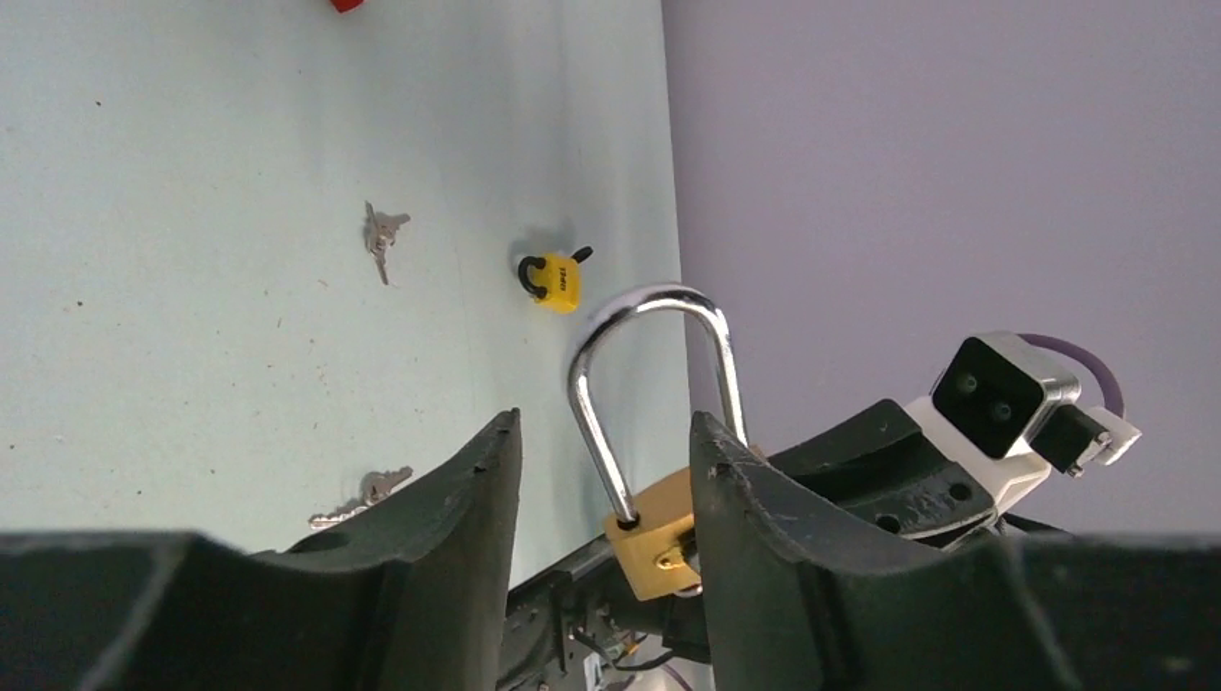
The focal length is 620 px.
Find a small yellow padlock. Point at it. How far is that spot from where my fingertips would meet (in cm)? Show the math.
Where the fingertips would meet: at (608, 425), depth ≈ 14.9 cm
Small yellow padlock: at (549, 274), depth ≈ 53.4 cm
Ahead = object depth − fingertip depth = 53.4 − 14.9 = 38.5 cm
Right of the fingertips ≈ -5.5 cm
Down from the fingertips ≈ -8.1 cm
Distance = √(ahead² + right² + down²) = √(38.5² + (-5.5)² + (-8.1)²) = 39.7 cm
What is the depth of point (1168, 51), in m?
0.637
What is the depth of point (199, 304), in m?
0.305
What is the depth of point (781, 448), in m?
0.841
